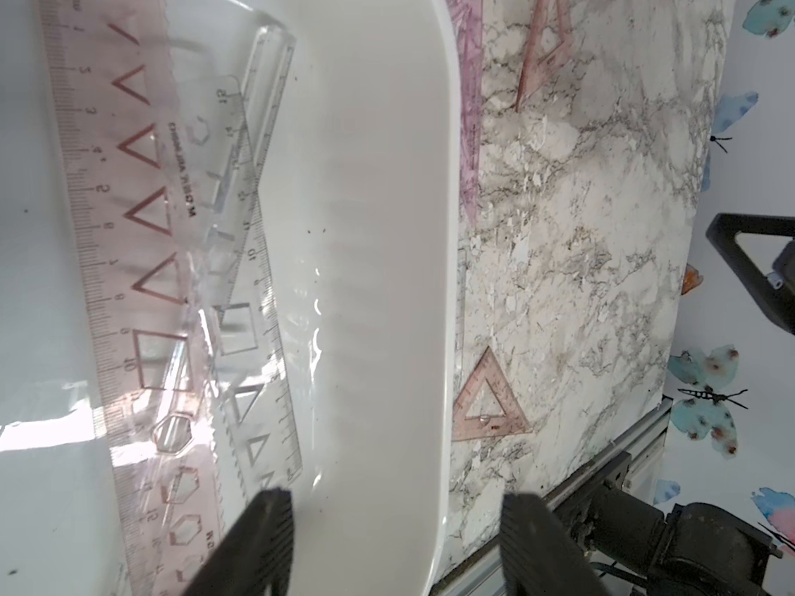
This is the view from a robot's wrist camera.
* **pre-approach TCP alignment for the pink ruler at (x=122, y=224):** 0.081 meters to the left, 0.030 meters up
* **the box at (x=437, y=224) along-axis offset from the fingertips:** 0.087 meters
* **the pink ruler at (x=122, y=224) z-depth:** 0.141 meters
* **L/R offset from the gripper to the box at (x=437, y=224):** 0.015 meters to the right
